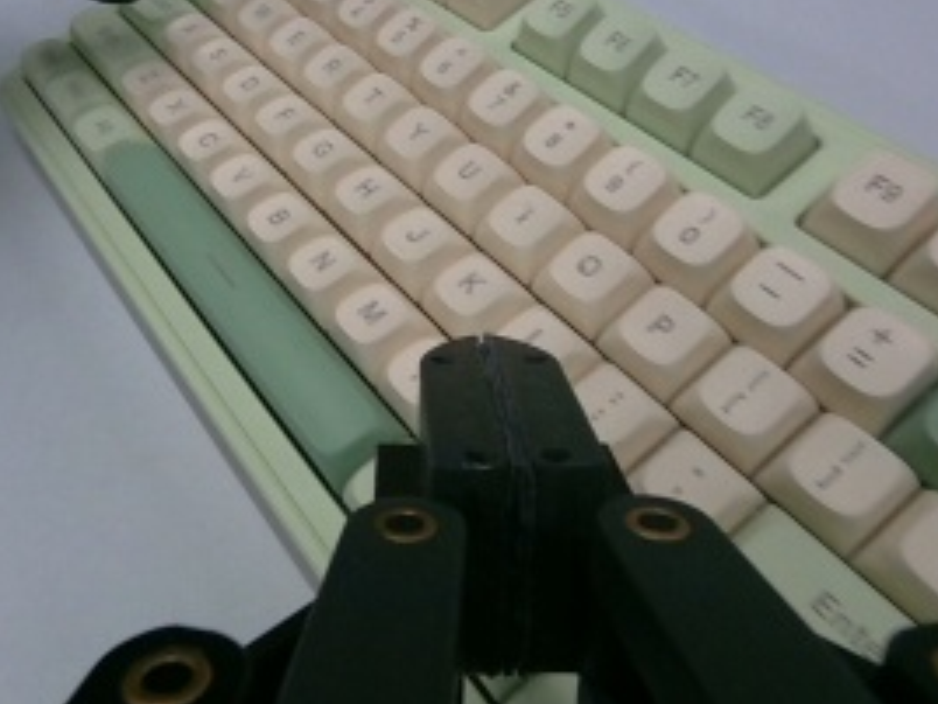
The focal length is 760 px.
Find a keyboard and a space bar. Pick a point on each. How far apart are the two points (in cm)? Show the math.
Keyboard: pixel (386, 148), depth ≈ 18.2 cm
Space bar: pixel (316, 394), depth ≈ 15.1 cm
Offset across the image ≈ 5.8 cm
Depth offset = 18.2 - 15.1 = 3.1 cm
Distance = √(offset across the image² + depth offset²) = √(5.8² + 3.1²) = 6.6 cm
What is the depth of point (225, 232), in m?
0.180
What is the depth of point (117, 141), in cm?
20.6
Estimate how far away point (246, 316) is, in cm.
16.5
